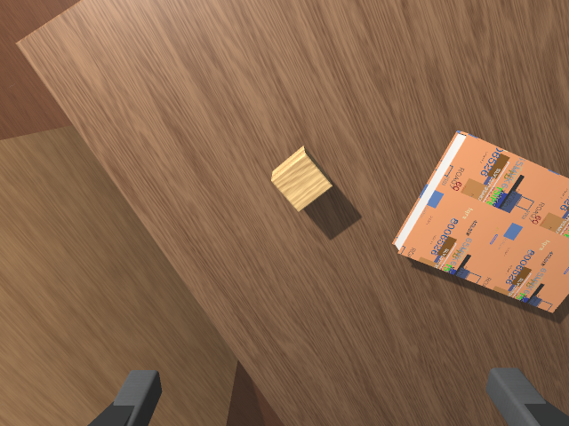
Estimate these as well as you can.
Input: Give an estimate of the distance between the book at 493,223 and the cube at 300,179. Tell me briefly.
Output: Somewhere around 8.1 in.
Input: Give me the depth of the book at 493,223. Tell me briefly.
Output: About 14.1 in from the camera.
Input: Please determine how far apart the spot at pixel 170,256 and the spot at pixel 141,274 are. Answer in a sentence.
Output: My estimate is 21.7 in.
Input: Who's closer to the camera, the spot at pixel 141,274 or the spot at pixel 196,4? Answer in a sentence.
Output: The spot at pixel 196,4 is the nearer one.
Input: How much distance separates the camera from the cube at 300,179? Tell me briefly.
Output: 12.8 in.
